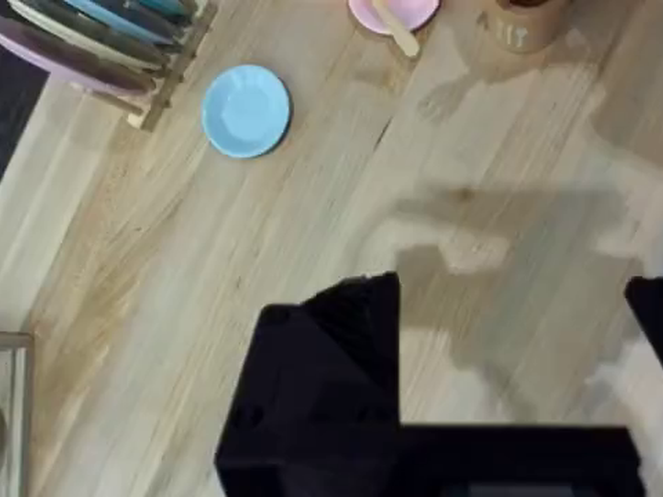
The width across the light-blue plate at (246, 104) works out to 3.0in.
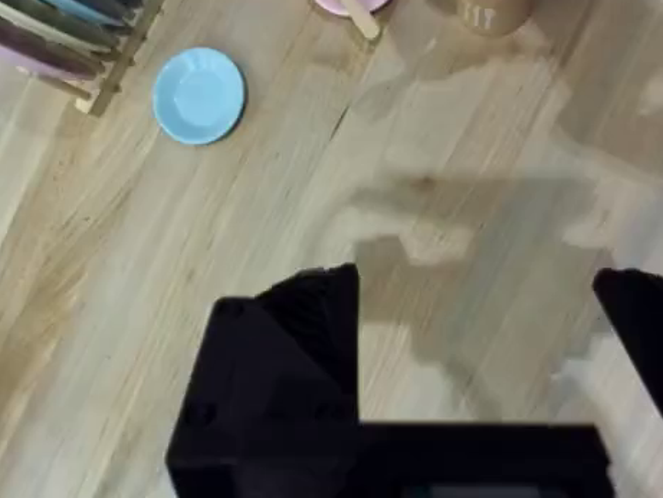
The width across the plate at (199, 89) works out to 3.0in.
